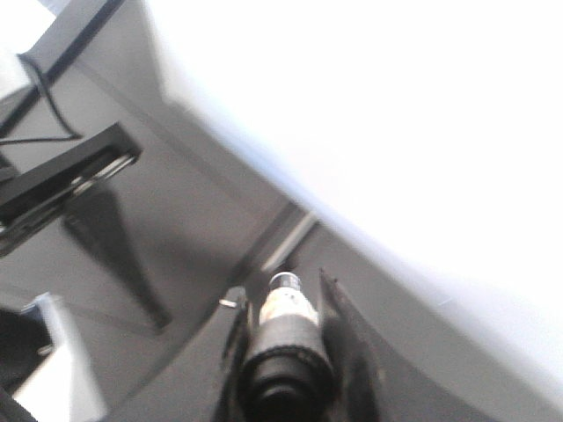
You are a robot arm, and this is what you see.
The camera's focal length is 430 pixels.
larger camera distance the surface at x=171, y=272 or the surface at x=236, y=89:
the surface at x=171, y=272
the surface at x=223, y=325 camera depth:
91 mm
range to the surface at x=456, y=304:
374 mm
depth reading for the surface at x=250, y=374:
74 mm
